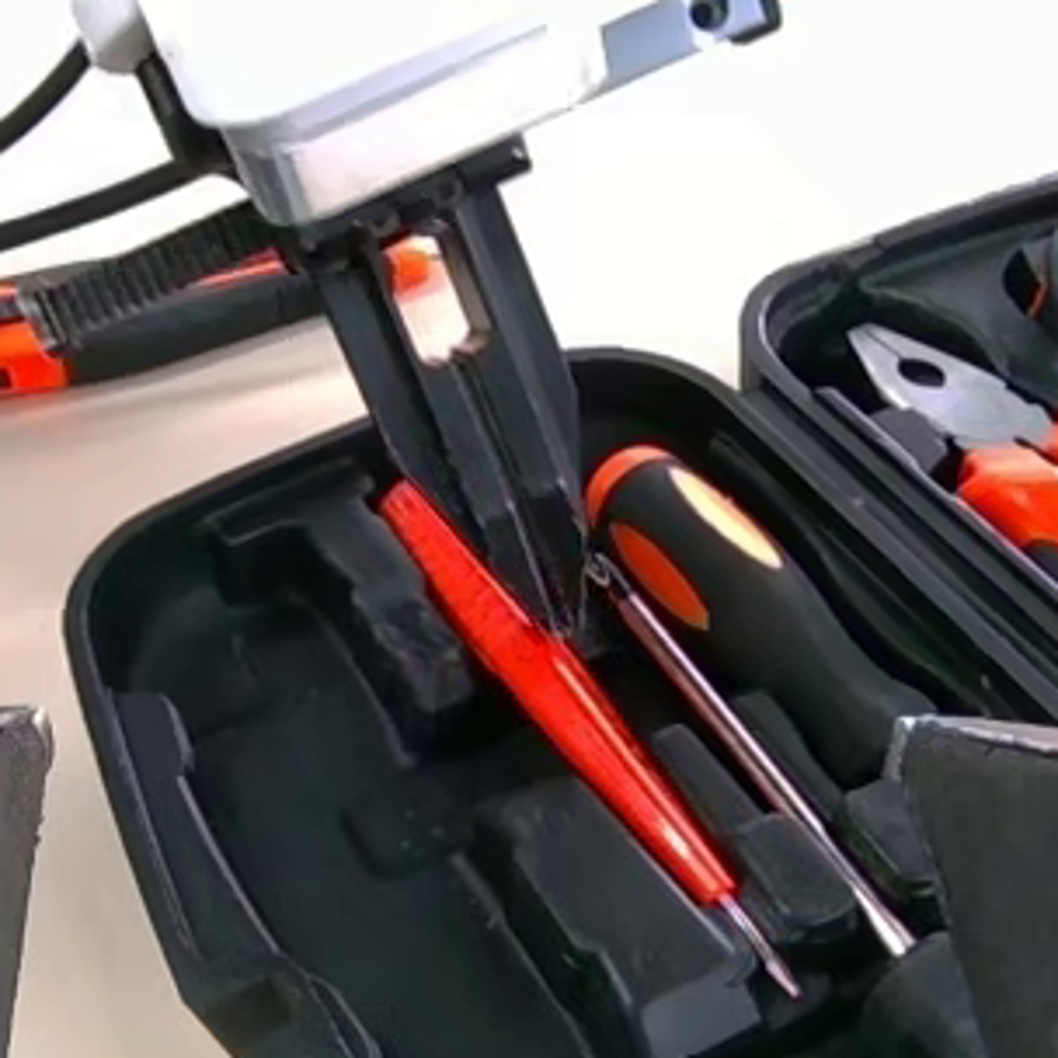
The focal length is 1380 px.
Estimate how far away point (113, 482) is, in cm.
29.5
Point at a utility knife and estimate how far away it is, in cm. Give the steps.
Position in the image: (106, 311)
Edge pixels: (76, 266), (110, 379)
Size in the image = √((110 − 76)² + (379 − 266)²) = 118 px
Real size ≈ 2.6 cm
Depth = focal length × real size / size in the image = 1380 × 2.6 / 118 = 30.4 cm
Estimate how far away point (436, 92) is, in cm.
15.4
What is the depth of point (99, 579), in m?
0.232
